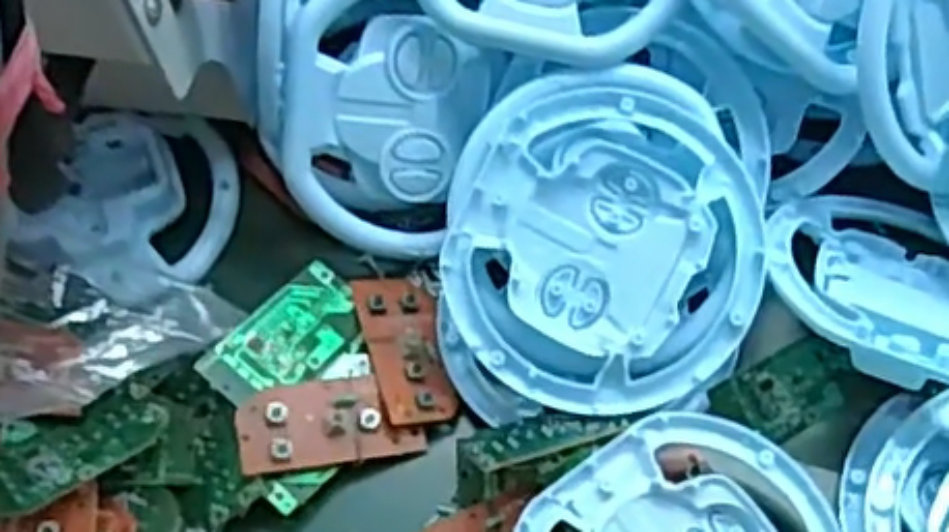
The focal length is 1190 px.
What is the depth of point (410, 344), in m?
0.413
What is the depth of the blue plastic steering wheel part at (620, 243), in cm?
39.6
